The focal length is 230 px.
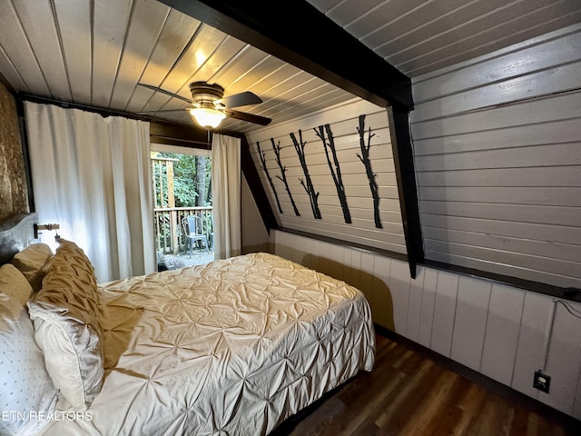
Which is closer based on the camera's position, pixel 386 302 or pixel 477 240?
pixel 477 240

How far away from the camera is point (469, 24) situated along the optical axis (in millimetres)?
1010

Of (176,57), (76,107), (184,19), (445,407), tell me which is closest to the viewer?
(184,19)

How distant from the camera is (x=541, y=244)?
1521 millimetres

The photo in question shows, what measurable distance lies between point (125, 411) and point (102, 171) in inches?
86.9

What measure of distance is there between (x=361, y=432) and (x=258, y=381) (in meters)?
0.84

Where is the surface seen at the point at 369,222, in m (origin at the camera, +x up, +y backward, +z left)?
(-0.05, -2.48, -0.83)

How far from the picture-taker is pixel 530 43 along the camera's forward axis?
108 centimetres

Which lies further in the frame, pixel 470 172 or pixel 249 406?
pixel 470 172

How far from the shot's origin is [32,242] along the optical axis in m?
1.75

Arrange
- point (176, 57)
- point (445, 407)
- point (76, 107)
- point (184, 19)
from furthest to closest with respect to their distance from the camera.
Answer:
point (76, 107)
point (445, 407)
point (176, 57)
point (184, 19)

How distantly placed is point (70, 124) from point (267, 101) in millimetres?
1837

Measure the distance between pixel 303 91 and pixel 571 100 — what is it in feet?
4.74

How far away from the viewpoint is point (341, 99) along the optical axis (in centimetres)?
187

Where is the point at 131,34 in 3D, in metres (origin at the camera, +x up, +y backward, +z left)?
(0.90, -1.15, 0.78)

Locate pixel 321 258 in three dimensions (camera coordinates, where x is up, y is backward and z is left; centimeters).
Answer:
(-54, -315, -42)

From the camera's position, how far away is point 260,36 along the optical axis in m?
0.87

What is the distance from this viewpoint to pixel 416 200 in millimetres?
1856

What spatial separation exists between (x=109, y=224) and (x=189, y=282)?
1.20 metres

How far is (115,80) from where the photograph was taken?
167cm

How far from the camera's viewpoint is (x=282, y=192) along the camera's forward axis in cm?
330

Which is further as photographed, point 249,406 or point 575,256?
point 575,256

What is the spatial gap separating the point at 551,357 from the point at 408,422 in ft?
3.40
